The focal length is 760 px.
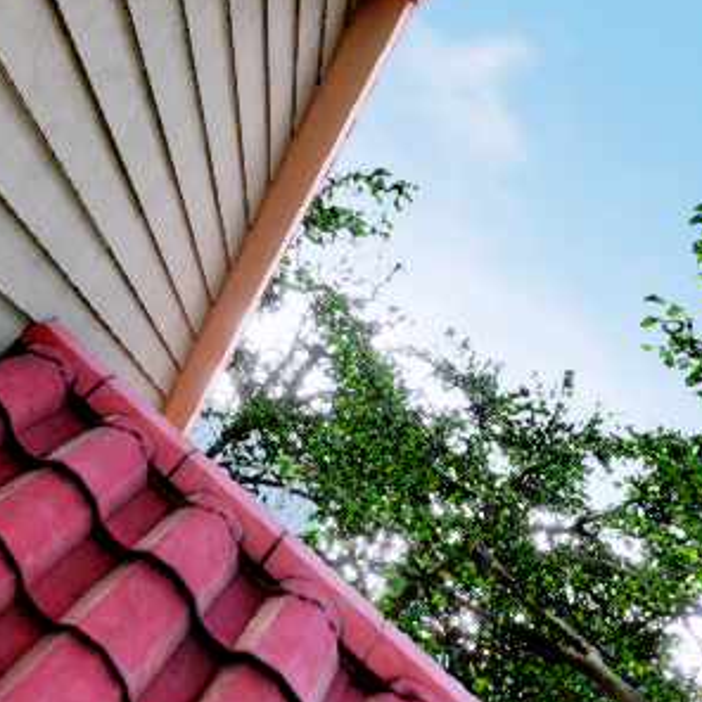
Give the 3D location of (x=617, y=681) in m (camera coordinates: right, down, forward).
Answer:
(2.24, 2.81, 8.10)

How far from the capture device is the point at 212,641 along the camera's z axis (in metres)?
2.97

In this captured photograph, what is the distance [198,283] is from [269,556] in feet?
8.09

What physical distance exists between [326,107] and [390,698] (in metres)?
3.19

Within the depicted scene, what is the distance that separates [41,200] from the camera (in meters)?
2.73

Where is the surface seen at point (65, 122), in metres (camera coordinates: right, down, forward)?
(-1.02, -0.82, 2.50)

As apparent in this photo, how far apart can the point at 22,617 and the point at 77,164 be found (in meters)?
1.61

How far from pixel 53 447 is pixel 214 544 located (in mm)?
764

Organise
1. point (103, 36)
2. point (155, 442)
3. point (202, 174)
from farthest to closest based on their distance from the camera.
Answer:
point (202, 174) > point (155, 442) > point (103, 36)

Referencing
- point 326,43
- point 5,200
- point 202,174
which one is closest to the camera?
point 5,200

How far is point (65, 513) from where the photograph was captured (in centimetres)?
286

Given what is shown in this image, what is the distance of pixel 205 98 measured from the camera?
3353 mm

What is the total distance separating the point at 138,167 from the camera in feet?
10.7

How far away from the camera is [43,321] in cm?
347

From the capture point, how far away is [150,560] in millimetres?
2964

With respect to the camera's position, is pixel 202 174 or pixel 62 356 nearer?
pixel 62 356

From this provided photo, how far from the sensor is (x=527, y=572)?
53.8 feet

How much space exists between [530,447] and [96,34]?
69.2ft

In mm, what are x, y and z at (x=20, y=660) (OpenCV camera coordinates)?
(-1062, 963, 2485)

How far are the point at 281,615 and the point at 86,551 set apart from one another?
0.78 m

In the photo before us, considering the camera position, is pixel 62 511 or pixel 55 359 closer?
pixel 62 511

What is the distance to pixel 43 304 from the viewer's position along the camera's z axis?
337 centimetres

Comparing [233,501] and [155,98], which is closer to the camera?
[155,98]
